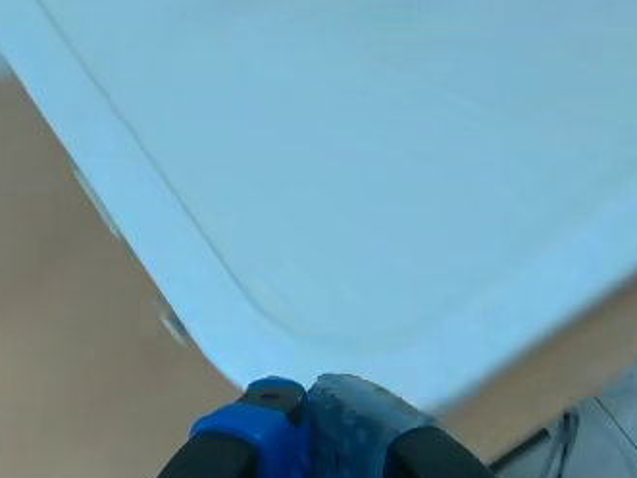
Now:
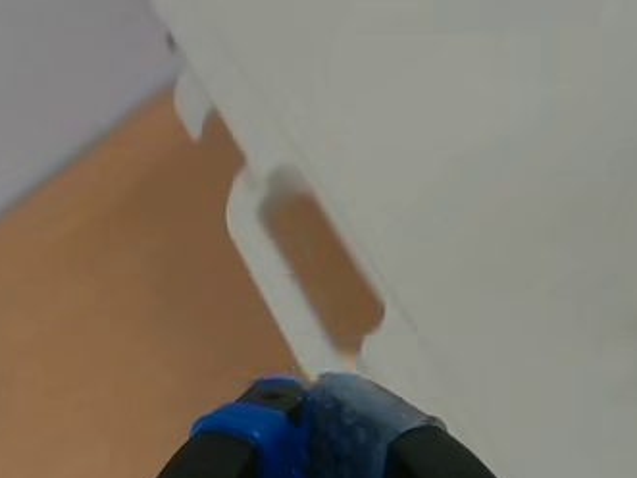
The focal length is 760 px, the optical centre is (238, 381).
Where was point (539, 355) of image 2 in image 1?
out of view
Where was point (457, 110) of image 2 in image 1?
out of view
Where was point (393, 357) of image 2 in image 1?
out of view
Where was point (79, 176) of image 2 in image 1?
out of view
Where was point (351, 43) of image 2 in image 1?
out of view
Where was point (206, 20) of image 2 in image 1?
out of view
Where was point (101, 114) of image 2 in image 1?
out of view
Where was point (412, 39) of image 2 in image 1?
out of view
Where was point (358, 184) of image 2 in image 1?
out of view
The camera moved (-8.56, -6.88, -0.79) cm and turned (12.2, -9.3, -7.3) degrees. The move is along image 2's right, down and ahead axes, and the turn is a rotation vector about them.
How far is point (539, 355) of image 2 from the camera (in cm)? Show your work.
Same point in image 1: out of view, so can't triangulate
Depth: about 27.3 cm
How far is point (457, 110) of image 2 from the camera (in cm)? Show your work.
Same point in image 1: out of view, so can't triangulate
Depth: about 32.1 cm
